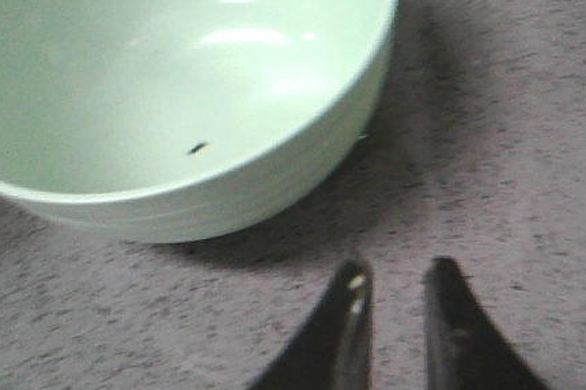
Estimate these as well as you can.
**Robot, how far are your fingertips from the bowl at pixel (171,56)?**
27.8 cm

